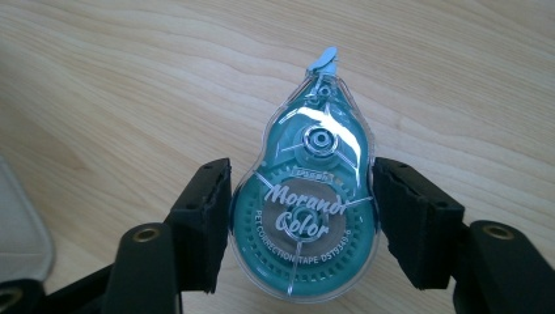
How far is the teal correction tape at (304, 209) from where the picture was taken? (Unit: meters) Roughly is fine.
Answer: 0.08
Between the spot at (189, 244) and the spot at (503, 220), which is nearer the lens?
Answer: spot at (189, 244)
Estimate the camera's range to the spot at (250, 164). (Unit: meters) Roughly is fine.
Answer: 0.18
